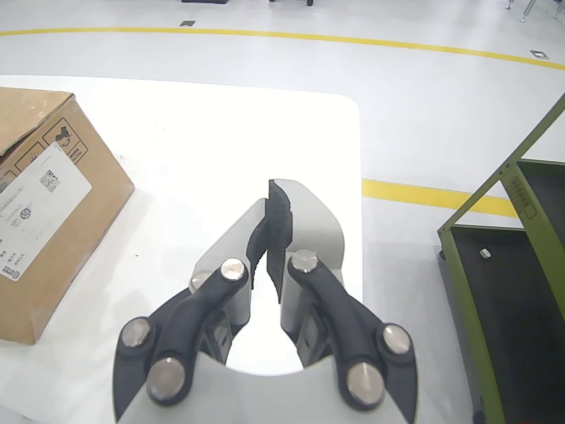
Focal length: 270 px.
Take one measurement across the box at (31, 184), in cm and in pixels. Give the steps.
True size: about 28.8 cm
Opposite edges: (31, 90), (31, 343)
Apparent size = 343 - 90 = 253 px
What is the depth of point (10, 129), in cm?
25.2
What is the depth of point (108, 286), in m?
0.329
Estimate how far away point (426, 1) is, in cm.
252.8
